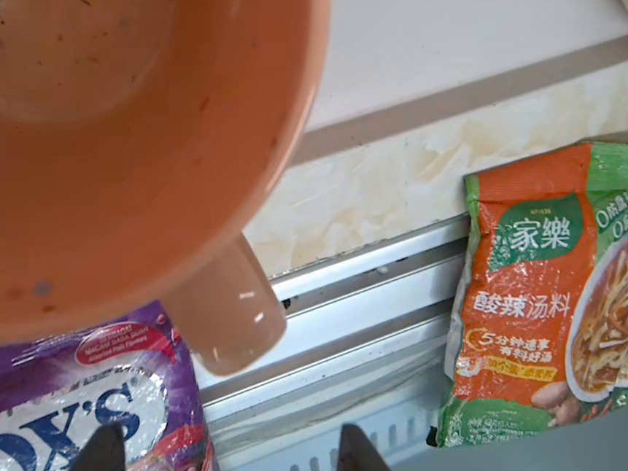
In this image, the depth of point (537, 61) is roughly twenty centimetres.
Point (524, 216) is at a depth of twenty-three centimetres.
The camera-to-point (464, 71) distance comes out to nineteen centimetres.
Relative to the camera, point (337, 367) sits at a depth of twenty-four centimetres.
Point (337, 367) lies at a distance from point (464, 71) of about fourteen centimetres.
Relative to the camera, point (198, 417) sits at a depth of twenty centimetres.
